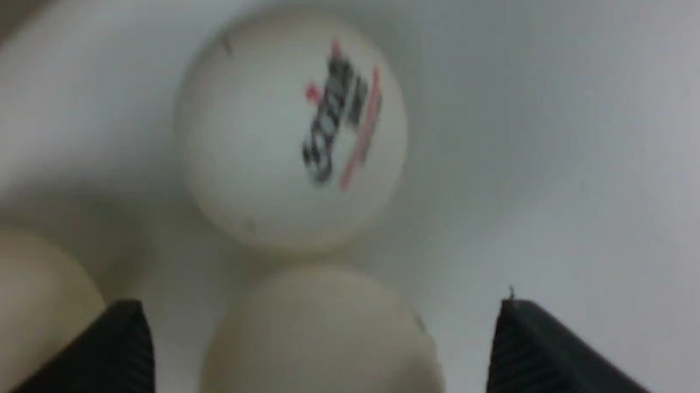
measured depth of point (657, 139) (centimetres): 16.0
measured depth of point (74, 364) (centimetres): 9.2
measured depth of point (386, 382) (centimetres): 11.7
measured depth of point (275, 331) (centimetres): 11.9
measured depth of point (325, 184) (centimetres): 11.9
measured depth of point (67, 326) (centimetres): 11.8
point (386, 382) → point (67, 326) length (centimetres): 4.9
